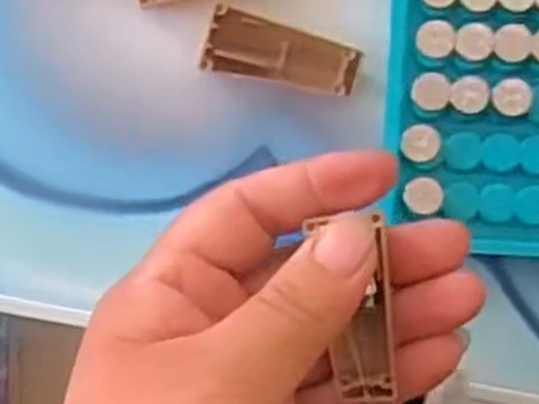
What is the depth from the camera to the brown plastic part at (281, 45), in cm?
29.7
